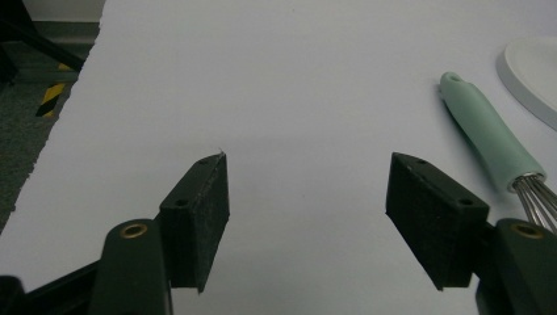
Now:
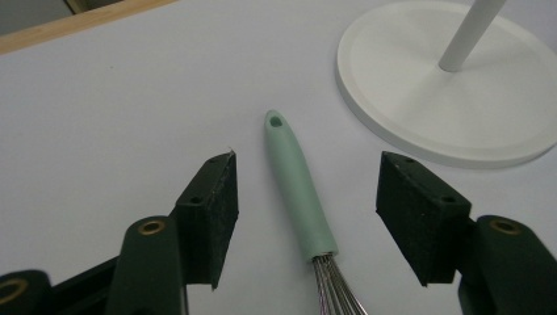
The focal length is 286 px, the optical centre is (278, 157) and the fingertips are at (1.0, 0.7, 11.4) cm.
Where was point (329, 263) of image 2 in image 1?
[536, 180]
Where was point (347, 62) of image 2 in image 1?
[513, 59]
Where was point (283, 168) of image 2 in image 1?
[471, 108]
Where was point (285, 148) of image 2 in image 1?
[473, 94]
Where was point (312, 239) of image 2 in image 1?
[514, 164]
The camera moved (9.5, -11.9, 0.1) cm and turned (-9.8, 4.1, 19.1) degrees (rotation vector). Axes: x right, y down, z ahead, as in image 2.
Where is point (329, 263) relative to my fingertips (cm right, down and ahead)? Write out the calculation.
In image 1: (536, 180)
Lens distortion: small
Corrected for the turn = (536, 180) rotated by (9.8, -4.1, -19.1) degrees = (493, 52)
Disparity in y = 52 − 263 = -211 px
Pixels from centre = 52 − 157 = -105 px
Depth = (focal length × move down − pixels from centre × move ahead) ÷ disparity = (286 × (-11.9) − (-105) × 0.1) ÷ (-211) = (-3403.4 − (-10.5)) ÷ (-211) = -3392.9 ÷ (-211) = 16.1 cm
Right of the camera = (x − centre x) × depth ÷ focal length = (329 − 278) × 16.1 ÷ 286 = 2.9 cm
Down from the camera = (y − centre y) × depth ÷ focal length = (263 − 157) × 16.1 ÷ 286 = 6.0 cm
Offset = (right, down, depth) − fingertips = (2.9, 6.0, 16.1) − (1.0, 0.7, 11.4) = (1.9, 5.3, 4.7) cm
Between the fingers? no
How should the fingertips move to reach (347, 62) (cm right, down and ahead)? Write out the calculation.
In image 1: (513, 59)
Lens distortion: small
Corrected for the turn = (513, 59) rotated by (9.8, -4.1, -19.1) degrees = (448, -66)
Disparity in y = -66 − 62 = -128 px
Pixels from centre = -66 − 157 = -223 px
Depth = (focal length × move down − pixels from centre × move ahead) ÷ disparity = (286 × (-11.9) − (-223) × 0.1) ÷ (-128) = (-3403.4 − (-22.3)) ÷ (-128) = -3381.1 ÷ (-128) = 26.4 cm
Right of the camera = (x − centre x) × depth ÷ focal length = (347 − 278) × 26.4 ÷ 286 = 6.4 cm
Down from the camera = (y − centre y) × depth ÷ focal length = (62 − 157) × 26.4 ÷ 286 = -8.8 cm
Offset = (right, down, depth) − fingertips = (6.4, -8.8, 26.4) − (1.0, 0.7, 11.4) = (5.4, -9.5, 15.0) cm
Between the fingers? no
